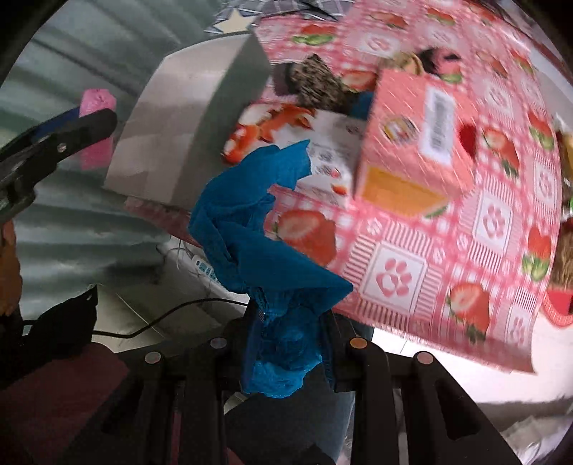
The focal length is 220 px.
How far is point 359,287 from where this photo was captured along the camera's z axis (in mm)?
257

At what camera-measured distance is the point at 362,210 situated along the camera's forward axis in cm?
25.8

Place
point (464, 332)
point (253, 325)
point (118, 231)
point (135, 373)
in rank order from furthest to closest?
point (118, 231), point (464, 332), point (253, 325), point (135, 373)

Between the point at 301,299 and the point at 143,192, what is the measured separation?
250 millimetres

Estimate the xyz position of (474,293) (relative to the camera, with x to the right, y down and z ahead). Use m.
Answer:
(0.253, 0.068, 0.216)

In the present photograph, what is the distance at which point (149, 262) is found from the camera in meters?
0.951

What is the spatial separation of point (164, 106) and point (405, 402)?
38.9 cm

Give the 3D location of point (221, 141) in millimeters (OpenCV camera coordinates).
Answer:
(-95, -144, 279)

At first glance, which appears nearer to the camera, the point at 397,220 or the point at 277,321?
the point at 277,321

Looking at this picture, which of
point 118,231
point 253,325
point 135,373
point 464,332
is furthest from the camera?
point 118,231

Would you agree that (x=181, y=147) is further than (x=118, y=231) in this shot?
No

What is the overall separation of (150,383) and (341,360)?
0.066 m

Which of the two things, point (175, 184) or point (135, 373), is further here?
point (175, 184)

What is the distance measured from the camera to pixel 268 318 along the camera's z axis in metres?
0.101

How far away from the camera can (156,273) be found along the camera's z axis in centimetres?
102.2

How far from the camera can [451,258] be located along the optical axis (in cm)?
22.9

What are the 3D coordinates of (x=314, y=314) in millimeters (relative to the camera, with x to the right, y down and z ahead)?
(12, 33, 99)

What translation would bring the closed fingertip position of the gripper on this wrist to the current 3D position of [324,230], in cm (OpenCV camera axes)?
(4.2, -5.2, 13.9)

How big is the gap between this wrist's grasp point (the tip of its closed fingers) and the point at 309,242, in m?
0.149

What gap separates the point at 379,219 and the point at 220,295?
83.7 cm

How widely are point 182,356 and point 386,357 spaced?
74 mm

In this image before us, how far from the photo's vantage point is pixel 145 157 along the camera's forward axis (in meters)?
0.239

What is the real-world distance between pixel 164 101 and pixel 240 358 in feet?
1.149

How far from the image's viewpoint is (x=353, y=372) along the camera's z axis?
65 mm

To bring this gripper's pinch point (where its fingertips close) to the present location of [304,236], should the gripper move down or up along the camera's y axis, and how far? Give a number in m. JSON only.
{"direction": "up", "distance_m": 0.044}

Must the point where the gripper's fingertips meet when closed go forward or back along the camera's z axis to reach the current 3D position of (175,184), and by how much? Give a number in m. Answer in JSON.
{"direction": "forward", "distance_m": 0.099}

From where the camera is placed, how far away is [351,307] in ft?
0.838
